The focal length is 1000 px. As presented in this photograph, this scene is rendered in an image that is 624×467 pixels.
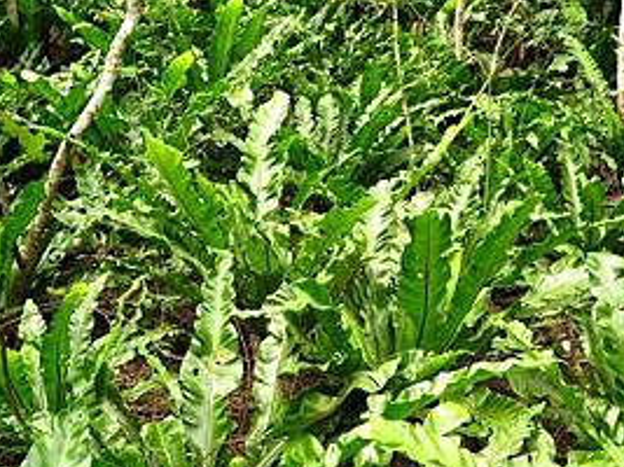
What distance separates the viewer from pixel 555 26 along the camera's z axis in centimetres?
757

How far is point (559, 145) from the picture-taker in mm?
5263

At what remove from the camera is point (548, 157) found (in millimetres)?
5418

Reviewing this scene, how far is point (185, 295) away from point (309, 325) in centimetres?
59

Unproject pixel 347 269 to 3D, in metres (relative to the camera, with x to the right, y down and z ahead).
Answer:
(0.12, 0.12, 3.27)

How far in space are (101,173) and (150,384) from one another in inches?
65.5

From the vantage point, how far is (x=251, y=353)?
11.4ft

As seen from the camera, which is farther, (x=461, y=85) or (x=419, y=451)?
(x=461, y=85)

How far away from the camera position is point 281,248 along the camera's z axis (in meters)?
3.38

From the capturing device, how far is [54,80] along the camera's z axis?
502 cm

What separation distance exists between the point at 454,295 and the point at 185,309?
1.24m

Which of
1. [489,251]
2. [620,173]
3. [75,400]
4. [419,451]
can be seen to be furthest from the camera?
[620,173]

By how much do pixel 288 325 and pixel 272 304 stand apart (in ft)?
0.63

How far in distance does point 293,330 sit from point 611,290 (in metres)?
0.98

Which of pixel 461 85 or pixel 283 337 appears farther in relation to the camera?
pixel 461 85

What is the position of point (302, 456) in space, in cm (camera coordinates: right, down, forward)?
(-2, 56, 248)

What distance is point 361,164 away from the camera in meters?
5.00

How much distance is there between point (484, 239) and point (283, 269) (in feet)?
2.24

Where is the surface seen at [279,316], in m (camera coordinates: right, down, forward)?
(-0.10, 0.25, 3.03)

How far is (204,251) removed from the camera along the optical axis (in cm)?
356

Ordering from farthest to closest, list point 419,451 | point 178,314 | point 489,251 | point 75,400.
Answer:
point 178,314 → point 489,251 → point 75,400 → point 419,451

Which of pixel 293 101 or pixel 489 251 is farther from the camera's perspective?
pixel 293 101

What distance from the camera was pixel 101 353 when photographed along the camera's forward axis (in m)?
2.74
